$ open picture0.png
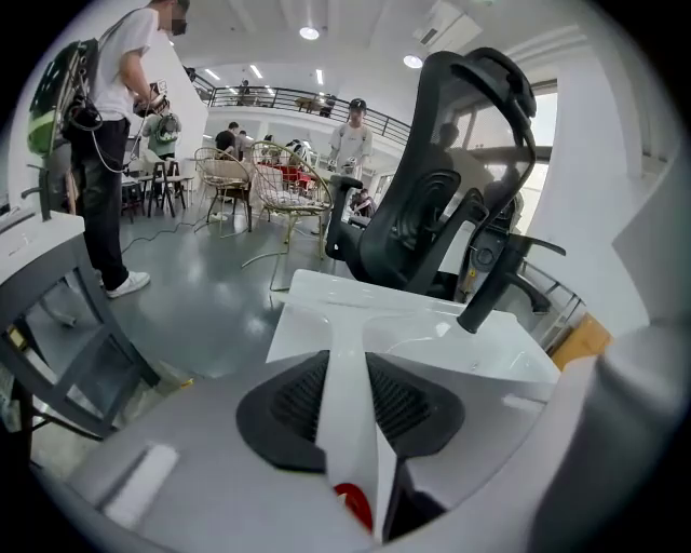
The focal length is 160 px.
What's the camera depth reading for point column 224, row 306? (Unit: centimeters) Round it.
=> 69
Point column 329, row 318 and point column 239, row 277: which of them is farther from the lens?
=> point column 239, row 277
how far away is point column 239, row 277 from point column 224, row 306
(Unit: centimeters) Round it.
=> 27
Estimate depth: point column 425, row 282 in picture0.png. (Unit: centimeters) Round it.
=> 42
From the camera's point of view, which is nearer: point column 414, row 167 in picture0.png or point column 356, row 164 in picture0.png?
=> point column 414, row 167 in picture0.png
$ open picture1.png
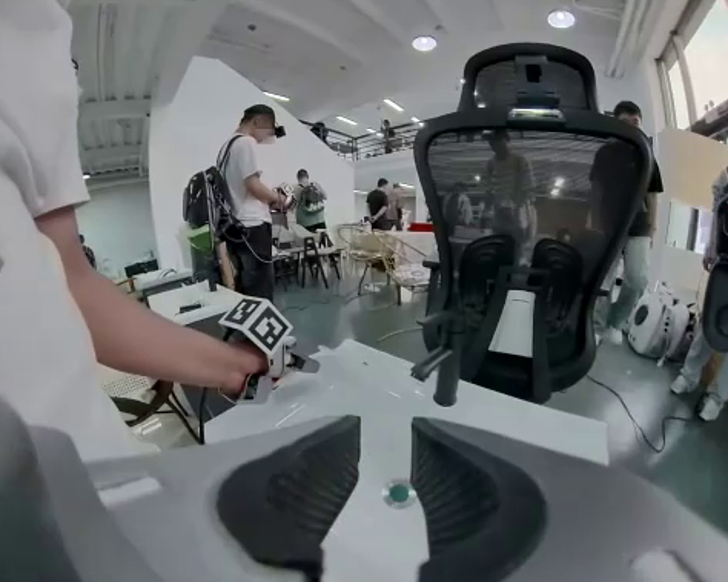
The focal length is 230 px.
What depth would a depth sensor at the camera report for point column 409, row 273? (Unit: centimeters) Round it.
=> 133
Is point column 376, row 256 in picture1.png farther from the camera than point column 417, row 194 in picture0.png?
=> yes
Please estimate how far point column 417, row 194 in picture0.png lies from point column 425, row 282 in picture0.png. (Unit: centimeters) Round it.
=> 24
